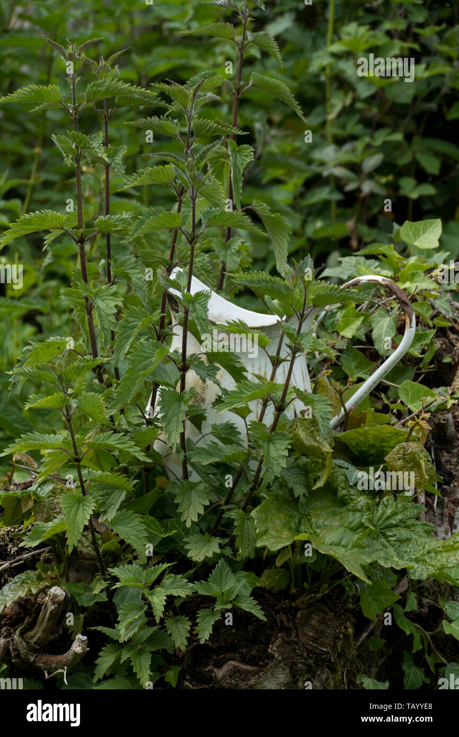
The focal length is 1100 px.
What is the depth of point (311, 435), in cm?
100.3
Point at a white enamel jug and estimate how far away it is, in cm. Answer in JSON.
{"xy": [263, 365], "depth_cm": 106.5}
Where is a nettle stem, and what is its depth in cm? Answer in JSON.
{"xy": [81, 236], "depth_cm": 100.6}
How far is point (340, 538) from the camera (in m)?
0.972
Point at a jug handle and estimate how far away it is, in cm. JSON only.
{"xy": [393, 355], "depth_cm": 105.3}
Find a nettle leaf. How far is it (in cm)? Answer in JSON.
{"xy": [275, 232], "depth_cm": 105.5}
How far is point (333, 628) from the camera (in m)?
1.003
